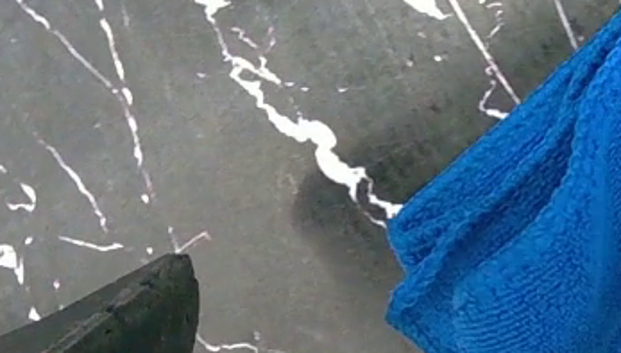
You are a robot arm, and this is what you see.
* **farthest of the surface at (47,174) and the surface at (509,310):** surface at (47,174)
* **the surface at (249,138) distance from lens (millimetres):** 175
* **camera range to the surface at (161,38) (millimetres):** 178
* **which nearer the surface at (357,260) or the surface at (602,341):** surface at (602,341)
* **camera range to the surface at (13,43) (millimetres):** 193
